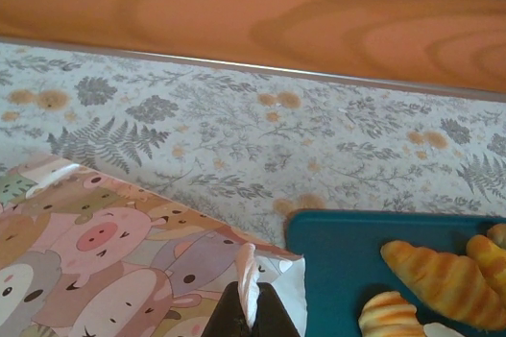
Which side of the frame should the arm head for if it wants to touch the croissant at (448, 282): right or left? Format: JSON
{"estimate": "right"}
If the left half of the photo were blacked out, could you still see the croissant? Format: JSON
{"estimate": "yes"}
